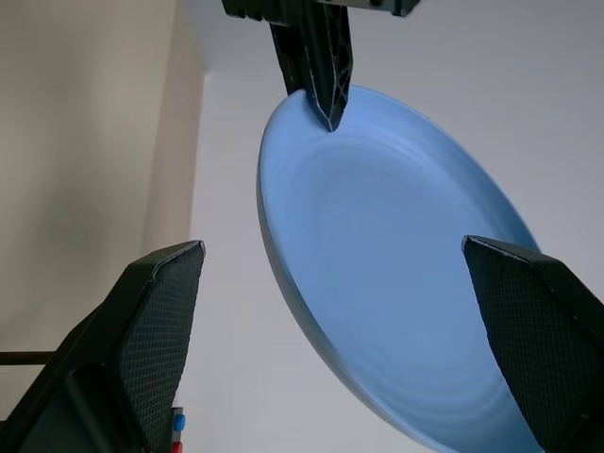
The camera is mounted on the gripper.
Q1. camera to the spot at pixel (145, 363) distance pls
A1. 0.065 m

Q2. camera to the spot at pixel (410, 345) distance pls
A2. 0.149 m

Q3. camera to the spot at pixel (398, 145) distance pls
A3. 0.241 m

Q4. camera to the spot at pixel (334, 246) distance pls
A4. 0.162 m

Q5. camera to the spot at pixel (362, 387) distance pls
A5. 0.105 m

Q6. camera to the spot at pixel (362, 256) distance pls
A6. 0.169 m

